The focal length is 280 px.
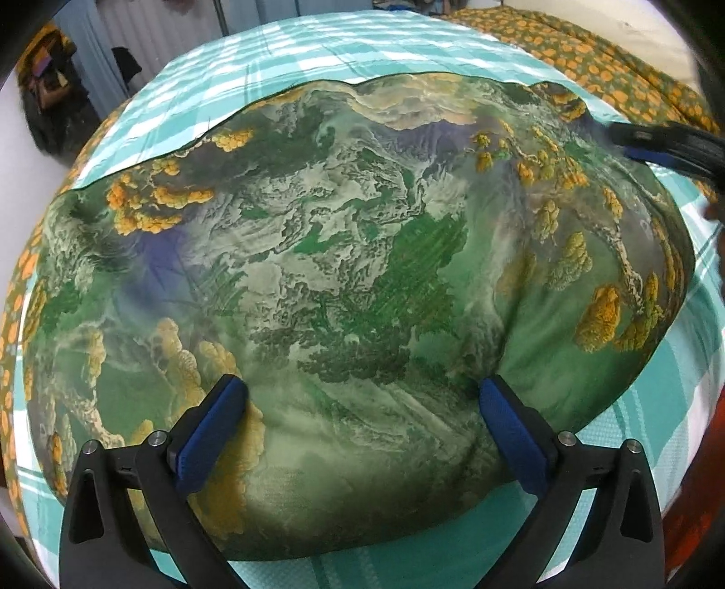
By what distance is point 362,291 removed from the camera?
11.2 cm

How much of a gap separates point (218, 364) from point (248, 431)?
0.030 meters

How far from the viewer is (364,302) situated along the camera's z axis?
111mm

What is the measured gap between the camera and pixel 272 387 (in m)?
0.100

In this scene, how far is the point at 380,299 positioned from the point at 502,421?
0.066 metres

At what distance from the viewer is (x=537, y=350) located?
10.2cm

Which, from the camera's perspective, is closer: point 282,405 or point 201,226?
point 282,405

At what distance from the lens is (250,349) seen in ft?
0.346

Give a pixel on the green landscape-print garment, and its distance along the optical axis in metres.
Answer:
(344, 281), 0.113 metres

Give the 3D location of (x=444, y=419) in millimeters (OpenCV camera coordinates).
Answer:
(31, 44, 94)

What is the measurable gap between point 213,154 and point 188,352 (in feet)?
0.455

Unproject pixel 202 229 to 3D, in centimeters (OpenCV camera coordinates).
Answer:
(-8.4, -3.8, 12.9)

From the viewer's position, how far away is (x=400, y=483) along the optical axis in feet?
0.277

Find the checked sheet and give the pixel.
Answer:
(316, 49)

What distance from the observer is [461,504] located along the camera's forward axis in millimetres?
80

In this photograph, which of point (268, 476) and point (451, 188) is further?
point (451, 188)

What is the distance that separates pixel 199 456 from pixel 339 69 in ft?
1.573

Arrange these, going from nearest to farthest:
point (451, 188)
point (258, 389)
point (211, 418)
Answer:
point (211, 418)
point (258, 389)
point (451, 188)

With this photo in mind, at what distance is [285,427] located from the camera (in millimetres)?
93
